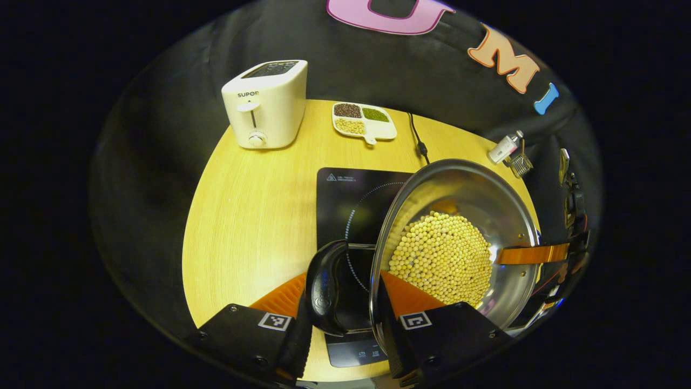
<question>How much greater is the camera distance to the point at <214, 279> than to the point at <277, 296>?</question>
<answer>About 5.6 cm.</answer>
<question>How much greater is the camera distance to the point at <402, 113> than to the point at <427, 174>?</question>
<answer>About 24.4 cm.</answer>
<question>How much greater is the camera distance to the point at <471, 172> than to the point at <319, 288>?</question>
<answer>About 5.2 cm.</answer>
